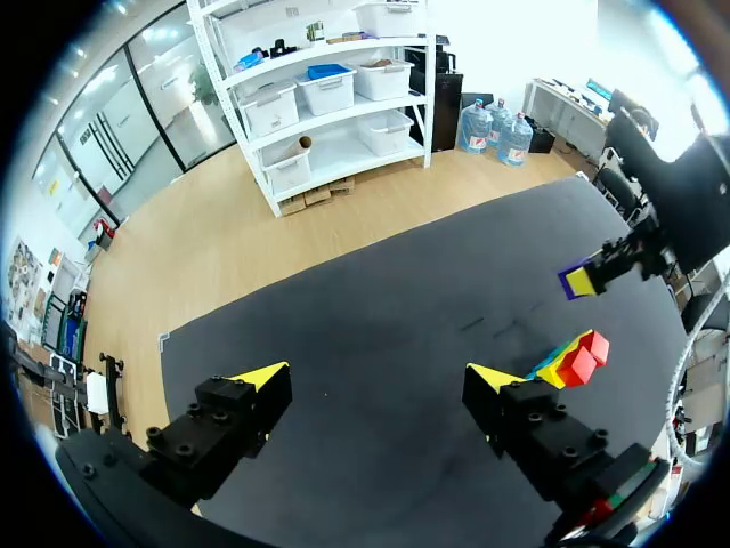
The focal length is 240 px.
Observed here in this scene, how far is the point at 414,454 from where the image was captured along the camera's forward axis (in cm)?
23.6

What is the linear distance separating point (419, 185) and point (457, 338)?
1359 millimetres

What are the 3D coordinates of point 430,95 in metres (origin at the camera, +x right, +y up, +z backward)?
(0.321, 1.082, -1.086)

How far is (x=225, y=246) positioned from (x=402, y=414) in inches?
60.10

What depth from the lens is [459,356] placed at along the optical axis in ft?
0.963

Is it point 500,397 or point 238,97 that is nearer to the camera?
point 500,397

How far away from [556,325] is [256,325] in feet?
1.539

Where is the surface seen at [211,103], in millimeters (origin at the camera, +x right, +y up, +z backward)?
(-1787, 1909, -1605)

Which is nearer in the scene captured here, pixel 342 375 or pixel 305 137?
pixel 342 375

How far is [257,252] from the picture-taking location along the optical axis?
1290 millimetres

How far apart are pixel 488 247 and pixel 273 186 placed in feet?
4.375

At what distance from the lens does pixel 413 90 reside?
1138 mm

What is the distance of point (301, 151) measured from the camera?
115.5 cm

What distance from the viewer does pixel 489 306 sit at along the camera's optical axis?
32.3cm

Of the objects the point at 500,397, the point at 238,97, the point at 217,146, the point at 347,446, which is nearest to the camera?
the point at 500,397

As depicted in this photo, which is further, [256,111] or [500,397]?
[256,111]

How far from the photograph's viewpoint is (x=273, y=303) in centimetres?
34.9

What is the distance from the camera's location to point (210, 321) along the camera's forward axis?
0.337 metres

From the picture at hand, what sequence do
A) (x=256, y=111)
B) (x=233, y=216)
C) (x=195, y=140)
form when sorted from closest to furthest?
(x=256, y=111), (x=233, y=216), (x=195, y=140)

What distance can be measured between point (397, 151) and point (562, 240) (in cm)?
131.6

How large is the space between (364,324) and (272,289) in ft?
0.531

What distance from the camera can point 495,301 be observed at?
32.6 centimetres

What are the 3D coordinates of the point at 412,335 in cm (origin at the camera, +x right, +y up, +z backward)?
(4.9, -7.5, -31.4)
